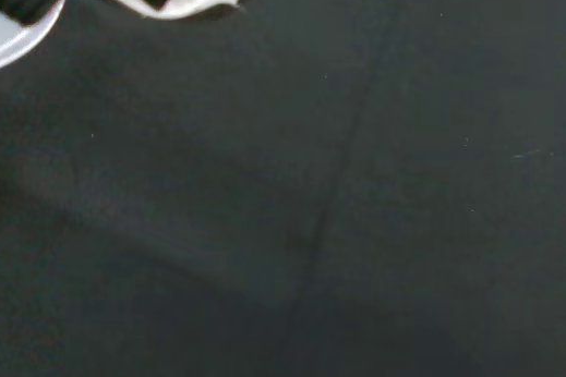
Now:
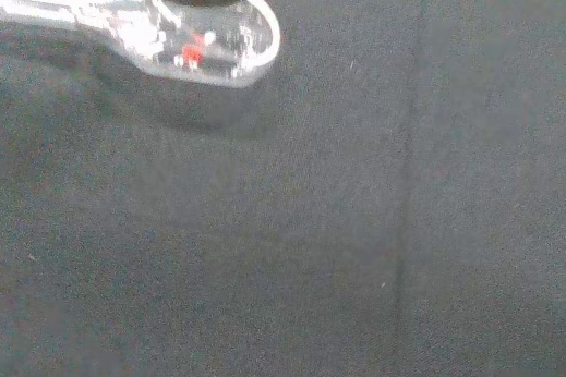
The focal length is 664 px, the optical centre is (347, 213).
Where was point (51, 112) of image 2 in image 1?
[124, 33]
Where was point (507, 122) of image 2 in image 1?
[419, 141]
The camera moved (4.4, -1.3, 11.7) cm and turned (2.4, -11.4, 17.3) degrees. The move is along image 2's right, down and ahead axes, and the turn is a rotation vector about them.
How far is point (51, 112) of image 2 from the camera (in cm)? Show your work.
Match in image 1: (124, 33)
Lens distortion: small
Without the rotation = (124, 33) rotated by (-2.4, 11.4, -17.3) degrees = (227, 121)
Parallax in x = 227 − 51 = 176 px
Pixels from centre = 227 − 347 = -120 px
Depth = (focal length × move right − pixels from centre × move ahead) ÷ parallax = (664 × 4.4 − (-120) × 11.7) ÷ 176 = (2921.6 − (-1404)) ÷ 176 = 4325.6 ÷ 176 = 24.6 cm
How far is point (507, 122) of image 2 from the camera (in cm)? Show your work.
Match in image 1: (419, 141)
Lens distortion: small
Without the rotation = (419, 141) rotated by (-2.4, 11.4, -17.3) degrees = (533, 127)
Parallax in x = 533 − 507 = 26 px
Pixels from centre = 533 − 347 = 186 px
Depth = (focal length × move right − pixels from centre × move ahead) ÷ parallax = (664 × 4.4 − 186 × 11.7) ÷ 26 = (2921.6 − 2176.2) ÷ 26 = 745.4 ÷ 26 = 28.7 cm
